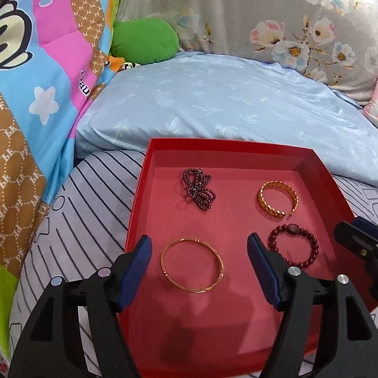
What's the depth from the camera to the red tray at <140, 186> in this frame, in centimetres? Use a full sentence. In camera coordinates, the red tray at <140, 186> has a depth of 16.8 cm.
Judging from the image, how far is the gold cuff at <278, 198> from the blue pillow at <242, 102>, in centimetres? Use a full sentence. The 3D distance between the gold cuff at <278, 198> and the blue pillow at <242, 102> comes to 23.9 cm.
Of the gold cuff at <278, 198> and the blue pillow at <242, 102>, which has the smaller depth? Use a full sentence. In the depth comparison of the gold cuff at <278, 198> and the blue pillow at <242, 102>, the closer one is the gold cuff.
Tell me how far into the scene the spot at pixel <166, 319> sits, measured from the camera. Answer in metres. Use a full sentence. The camera sees the spot at pixel <166, 319> at a depth of 0.125 m.
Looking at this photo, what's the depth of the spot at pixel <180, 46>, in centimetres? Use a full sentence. Along the camera's viewing axis, the spot at pixel <180, 46> is 72.8 cm out.
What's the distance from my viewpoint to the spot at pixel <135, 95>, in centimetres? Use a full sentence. The camera is separated from the spot at pixel <135, 95> by 34.1 cm.
